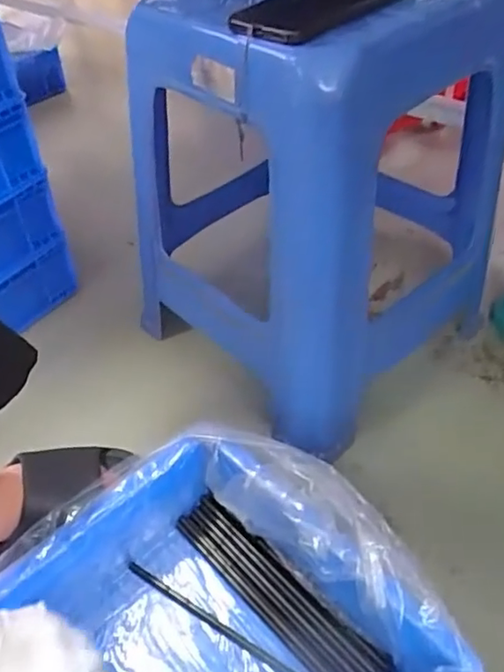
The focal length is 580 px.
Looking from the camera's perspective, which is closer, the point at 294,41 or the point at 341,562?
the point at 294,41

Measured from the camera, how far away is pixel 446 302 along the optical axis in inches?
23.80

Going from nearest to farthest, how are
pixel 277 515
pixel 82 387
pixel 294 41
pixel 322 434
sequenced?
pixel 294 41
pixel 277 515
pixel 322 434
pixel 82 387

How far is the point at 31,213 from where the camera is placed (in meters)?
0.750

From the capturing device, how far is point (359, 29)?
0.421 metres

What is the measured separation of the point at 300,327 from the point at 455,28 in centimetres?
28.7

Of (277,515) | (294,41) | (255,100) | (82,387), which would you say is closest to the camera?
(294,41)

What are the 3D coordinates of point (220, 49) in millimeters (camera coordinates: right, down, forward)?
(-26, -231, 459)

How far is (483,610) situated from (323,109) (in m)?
0.531

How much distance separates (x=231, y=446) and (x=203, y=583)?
0.148 m

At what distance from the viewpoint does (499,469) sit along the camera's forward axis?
0.676m

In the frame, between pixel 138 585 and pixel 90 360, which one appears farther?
pixel 90 360

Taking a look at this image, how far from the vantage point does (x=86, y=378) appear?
2.503 ft

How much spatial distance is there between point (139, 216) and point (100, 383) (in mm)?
228

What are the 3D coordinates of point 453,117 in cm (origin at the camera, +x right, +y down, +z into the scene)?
(32.2, -35.2, 94.2)

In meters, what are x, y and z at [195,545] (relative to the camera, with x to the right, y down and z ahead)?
(-0.059, 0.215, 0.599)

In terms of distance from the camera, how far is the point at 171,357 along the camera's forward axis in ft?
2.599

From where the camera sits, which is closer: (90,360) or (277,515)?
(277,515)

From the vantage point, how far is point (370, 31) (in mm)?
418

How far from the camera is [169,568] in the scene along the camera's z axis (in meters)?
0.596

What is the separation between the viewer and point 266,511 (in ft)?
1.724

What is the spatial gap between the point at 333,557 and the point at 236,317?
27.2 cm

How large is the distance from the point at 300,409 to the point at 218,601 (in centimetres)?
20.8
